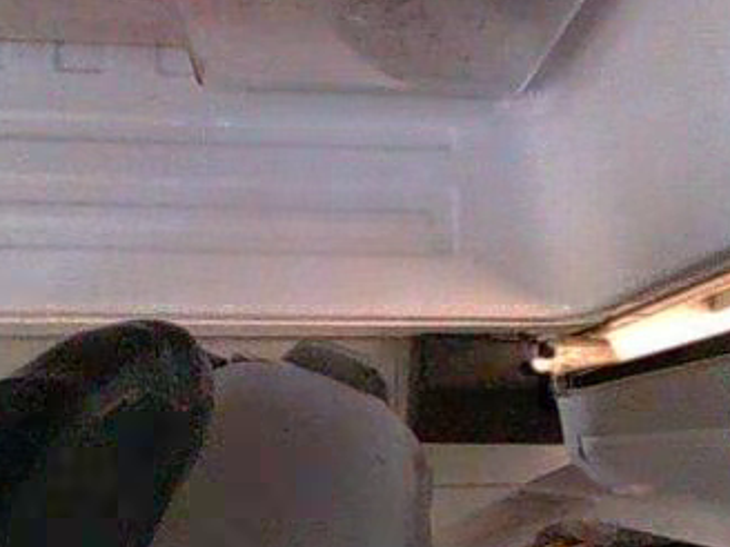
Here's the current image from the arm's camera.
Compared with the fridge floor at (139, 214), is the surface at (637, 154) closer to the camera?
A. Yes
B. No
A
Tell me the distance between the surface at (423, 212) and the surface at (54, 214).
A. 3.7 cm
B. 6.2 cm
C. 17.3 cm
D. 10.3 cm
C
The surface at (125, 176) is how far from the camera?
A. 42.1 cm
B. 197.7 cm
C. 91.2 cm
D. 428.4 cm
A
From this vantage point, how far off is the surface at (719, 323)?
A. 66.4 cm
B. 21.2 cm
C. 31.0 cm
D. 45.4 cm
C
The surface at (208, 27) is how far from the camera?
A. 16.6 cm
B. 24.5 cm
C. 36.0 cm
C
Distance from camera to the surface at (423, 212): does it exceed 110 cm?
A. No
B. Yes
A
